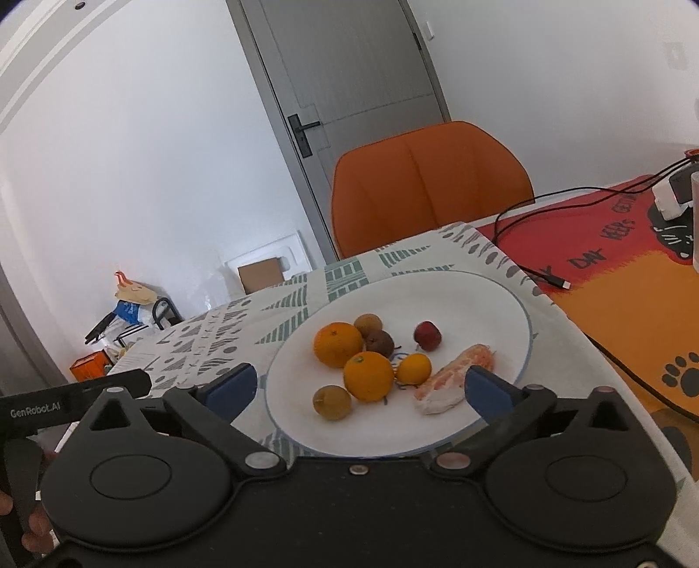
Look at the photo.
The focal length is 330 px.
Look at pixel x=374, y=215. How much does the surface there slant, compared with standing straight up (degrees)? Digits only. 23
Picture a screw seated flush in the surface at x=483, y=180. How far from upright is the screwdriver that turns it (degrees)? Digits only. 69
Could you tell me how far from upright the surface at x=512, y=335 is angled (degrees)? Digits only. 48
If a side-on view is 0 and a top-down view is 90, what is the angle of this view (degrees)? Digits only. 25
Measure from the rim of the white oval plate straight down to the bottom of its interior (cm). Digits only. 3.3
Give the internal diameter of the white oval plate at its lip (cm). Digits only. 19.2
